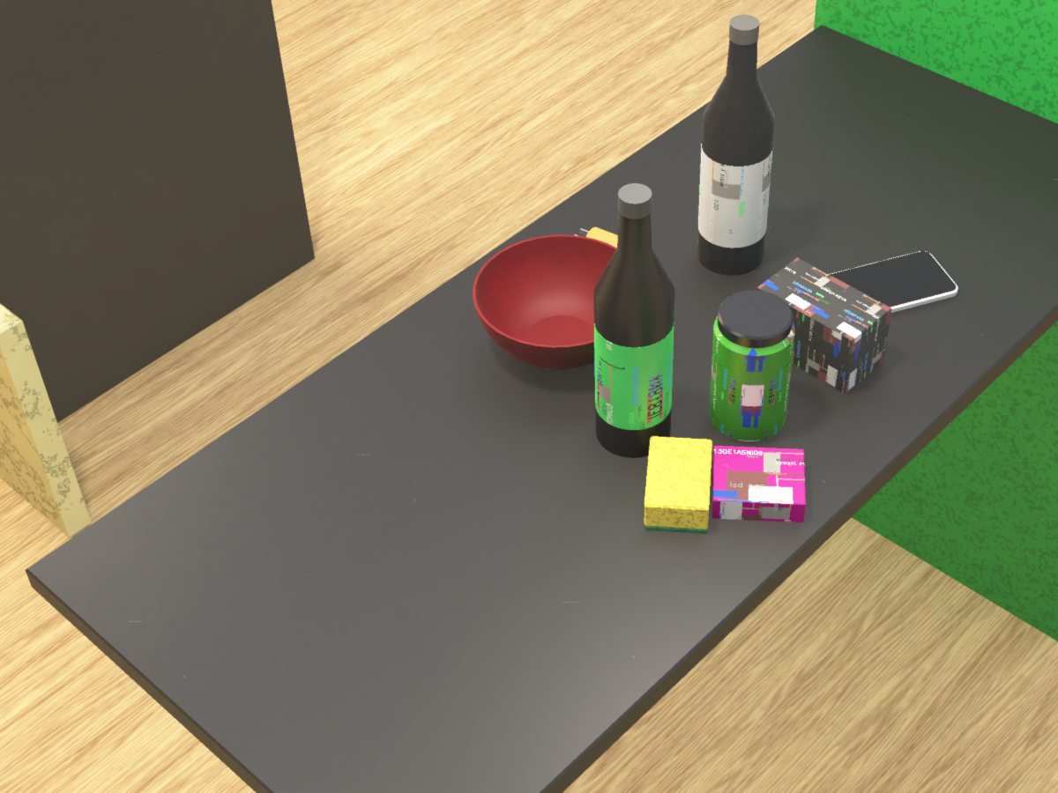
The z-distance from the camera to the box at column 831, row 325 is 1.6 m.
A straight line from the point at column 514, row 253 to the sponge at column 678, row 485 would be 0.4 m long.
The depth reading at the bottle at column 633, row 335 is 1.5 m.
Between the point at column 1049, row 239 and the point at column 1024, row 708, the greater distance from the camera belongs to the point at column 1024, row 708.
